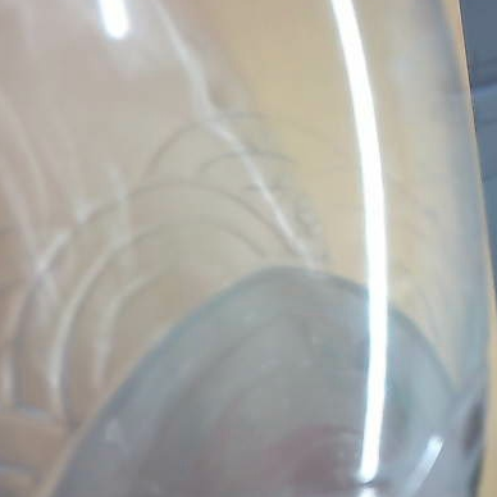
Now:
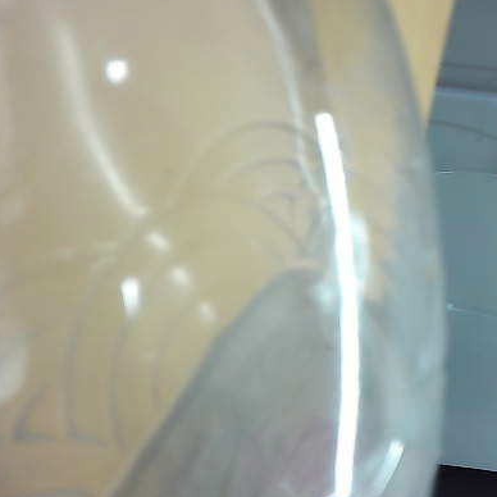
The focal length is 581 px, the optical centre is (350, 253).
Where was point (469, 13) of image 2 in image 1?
[493, 5]
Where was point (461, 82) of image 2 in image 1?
out of view
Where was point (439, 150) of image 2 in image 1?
out of view
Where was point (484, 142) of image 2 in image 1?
out of view
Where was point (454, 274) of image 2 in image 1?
out of view
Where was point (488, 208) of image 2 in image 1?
out of view
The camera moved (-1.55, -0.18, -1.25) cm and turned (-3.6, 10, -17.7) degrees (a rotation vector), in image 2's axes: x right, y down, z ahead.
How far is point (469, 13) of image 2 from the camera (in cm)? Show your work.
Same point in image 1: (493, 5)
Lens distortion: small
Corrected for the turn = (493, 5) rotated by (3.6, -10, 17.7) degrees = (465, 11)
Parallax in x = 465 - 469 = -4 px, too small to triangulate
Depth by eye ~ 166.2 cm
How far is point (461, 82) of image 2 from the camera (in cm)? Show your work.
Same point in image 1: out of view, so can't triangulate
Depth by eye ~ 168.4 cm
